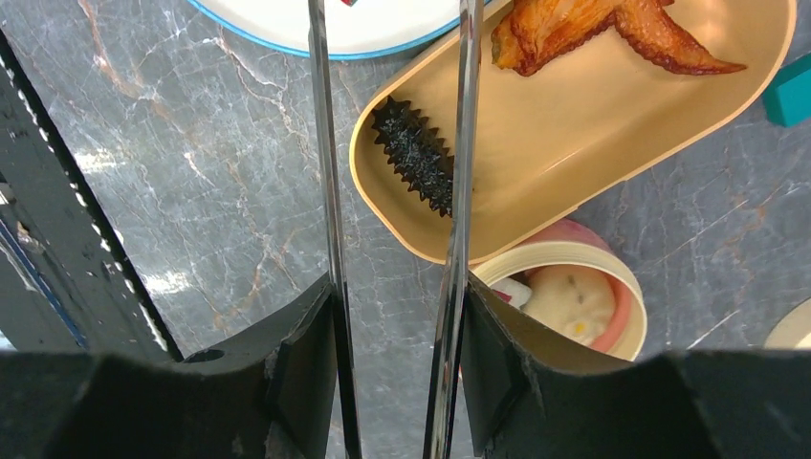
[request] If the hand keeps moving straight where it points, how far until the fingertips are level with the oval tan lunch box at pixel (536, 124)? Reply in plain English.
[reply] 104 mm ahead.
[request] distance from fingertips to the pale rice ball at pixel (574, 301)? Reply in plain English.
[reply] roughly 140 mm
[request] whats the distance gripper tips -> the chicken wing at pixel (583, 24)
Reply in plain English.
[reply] About 140 mm.
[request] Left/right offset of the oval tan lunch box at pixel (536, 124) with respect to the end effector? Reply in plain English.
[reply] Approximately 73 mm right.
